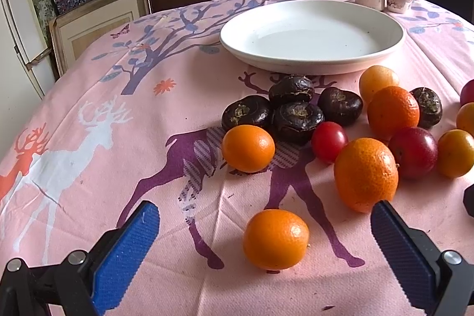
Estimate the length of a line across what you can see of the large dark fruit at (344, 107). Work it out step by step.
Physical span ≈ 3.9 cm
Edge pixels: (318, 98), (360, 113)
Span in pixels = √((360 − 318)² + (113 − 98)²) = 45 px
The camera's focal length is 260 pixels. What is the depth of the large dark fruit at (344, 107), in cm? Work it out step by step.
Depth = focal length × physical span ÷ span in pixels = 260 × 3.9 ÷ 45 = 22.5 cm
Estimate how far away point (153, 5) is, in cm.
108.7
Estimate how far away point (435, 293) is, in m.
0.05
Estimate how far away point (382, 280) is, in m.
0.12
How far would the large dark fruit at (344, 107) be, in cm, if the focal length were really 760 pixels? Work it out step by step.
Depth = focal length × physical span ÷ span in pixels = 760 × 3.9 ÷ 45 = 65.9 cm
